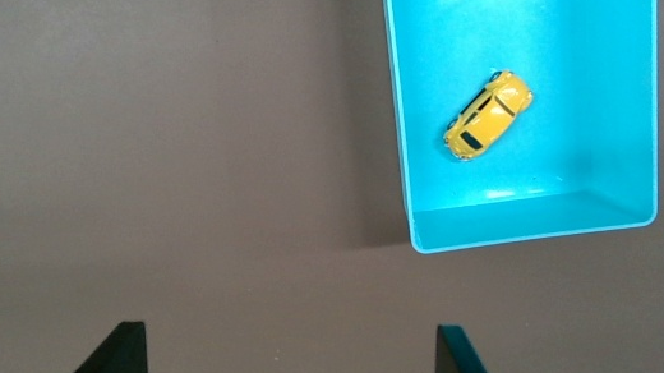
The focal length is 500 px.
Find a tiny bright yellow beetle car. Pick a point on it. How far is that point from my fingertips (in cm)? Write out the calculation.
Where the fingertips would meet: pixel (296, 336), depth ≈ 16.4 cm
Tiny bright yellow beetle car: pixel (506, 96), depth ≈ 52.4 cm
Ahead = object depth - fingertip depth = 52.4 - 16.4 = 36.0 cm
Right of the fingertips ≈ 19.9 cm
Down from the fingertips ≈ -12.4 cm
Total distance = √(ahead² + right² + down²) = √(36.0² + 19.9² + (-12.4)²) = 43.0 cm
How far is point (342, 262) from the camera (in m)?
0.59
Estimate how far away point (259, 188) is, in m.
0.57
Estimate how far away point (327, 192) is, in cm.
57.1
